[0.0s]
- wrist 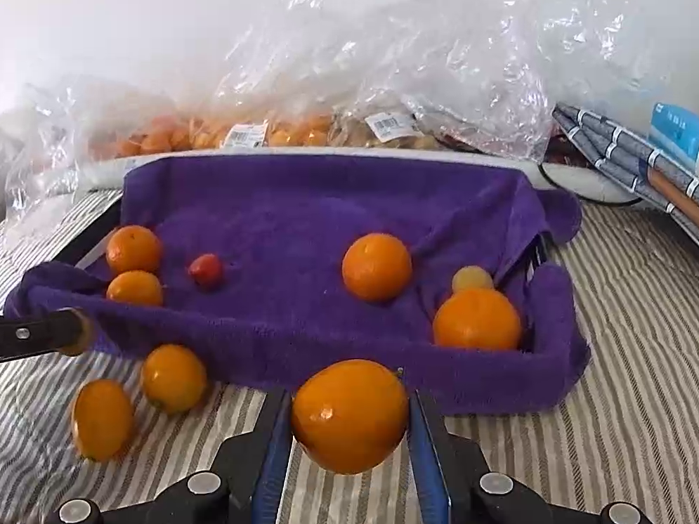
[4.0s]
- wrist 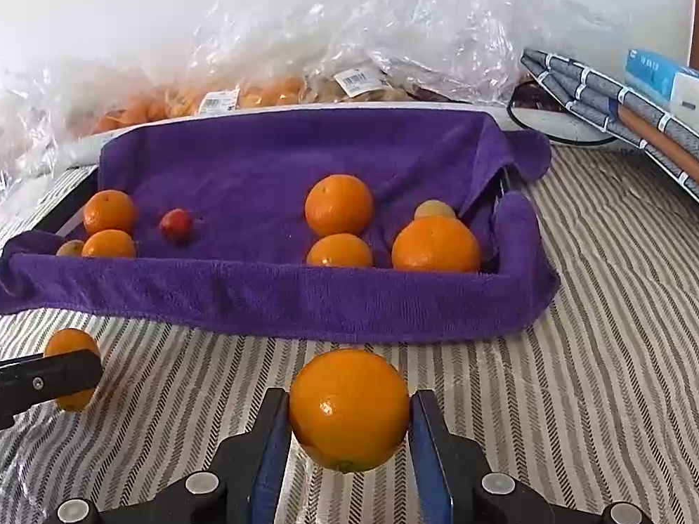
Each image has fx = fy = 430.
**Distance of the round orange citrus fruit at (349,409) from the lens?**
Estimated at 10.6 centimeters.

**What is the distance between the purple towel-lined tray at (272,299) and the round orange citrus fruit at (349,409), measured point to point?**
Around 10.2 centimeters, point to point.

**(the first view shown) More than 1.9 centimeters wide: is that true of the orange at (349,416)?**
Yep.

